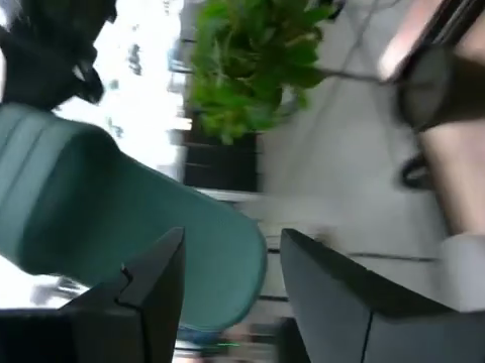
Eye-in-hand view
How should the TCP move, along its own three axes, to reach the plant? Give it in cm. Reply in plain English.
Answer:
About 5.2 centimetres right, 9.1 centimetres up and 32.5 centimetres forward.
